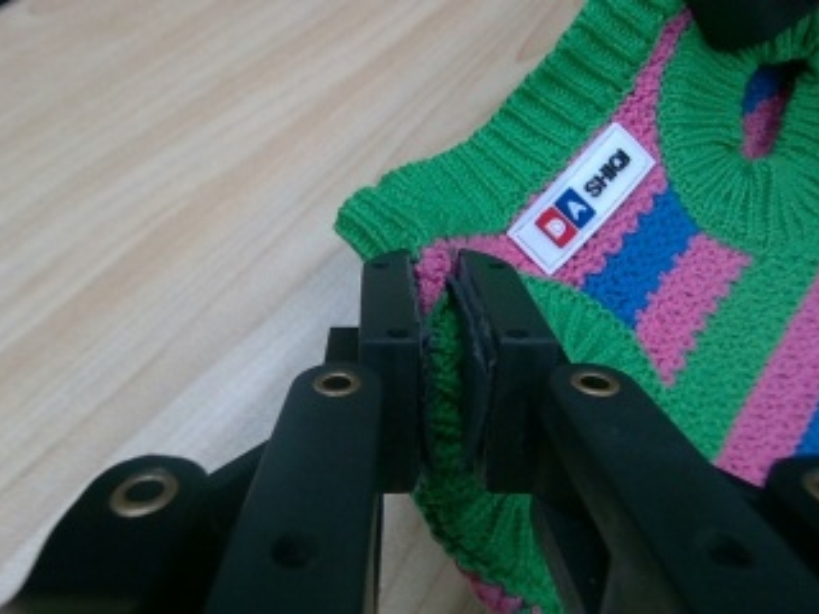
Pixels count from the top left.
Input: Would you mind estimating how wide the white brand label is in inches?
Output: ~0.6 in
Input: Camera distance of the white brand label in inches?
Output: ~4.8 in
